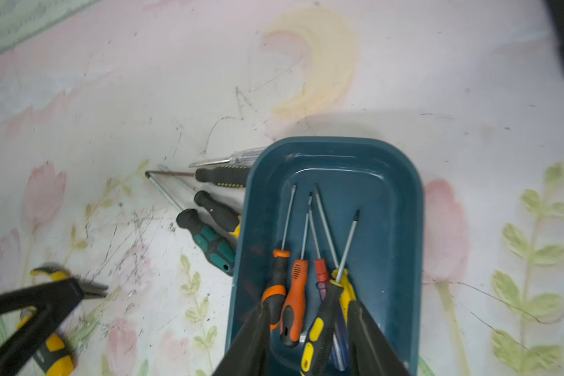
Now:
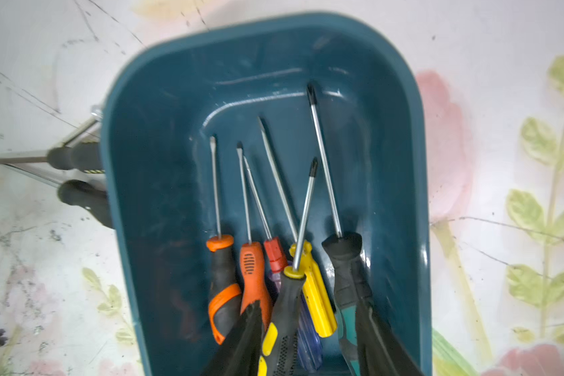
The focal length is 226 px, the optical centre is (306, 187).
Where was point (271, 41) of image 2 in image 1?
[350, 149]
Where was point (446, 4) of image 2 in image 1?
[455, 144]
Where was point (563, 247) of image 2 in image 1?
[536, 324]
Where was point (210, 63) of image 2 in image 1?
[313, 151]
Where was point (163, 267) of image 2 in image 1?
[252, 260]
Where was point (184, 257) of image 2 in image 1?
[261, 260]
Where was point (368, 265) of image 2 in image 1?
[385, 301]
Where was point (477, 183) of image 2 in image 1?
[470, 259]
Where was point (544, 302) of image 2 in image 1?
[522, 369]
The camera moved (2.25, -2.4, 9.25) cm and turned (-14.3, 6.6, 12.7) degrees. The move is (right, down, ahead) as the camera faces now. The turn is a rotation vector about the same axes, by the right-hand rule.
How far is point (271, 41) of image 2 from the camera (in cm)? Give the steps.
Match in image 1: (350, 149)
Lens distortion: small, but non-square pixels can throw off triangulation
Depth by eye ≈ 11.9 cm
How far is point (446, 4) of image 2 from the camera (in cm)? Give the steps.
Match in image 1: (455, 144)
Lens distortion: small, but non-square pixels can throw off triangulation
Depth by eye ≈ 14.7 cm
